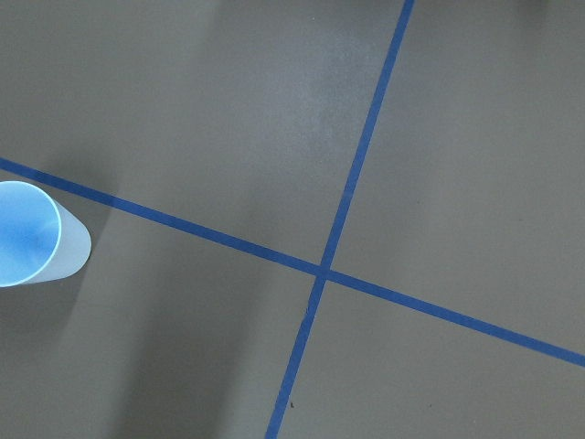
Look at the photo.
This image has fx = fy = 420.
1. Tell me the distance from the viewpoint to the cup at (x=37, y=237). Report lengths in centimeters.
38
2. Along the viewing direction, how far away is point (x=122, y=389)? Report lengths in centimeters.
37
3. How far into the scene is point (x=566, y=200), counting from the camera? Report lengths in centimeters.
42
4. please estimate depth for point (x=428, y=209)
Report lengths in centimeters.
41
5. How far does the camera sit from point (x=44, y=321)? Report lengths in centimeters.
37
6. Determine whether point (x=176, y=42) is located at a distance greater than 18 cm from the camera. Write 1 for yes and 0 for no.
1
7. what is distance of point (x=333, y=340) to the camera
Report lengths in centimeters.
39
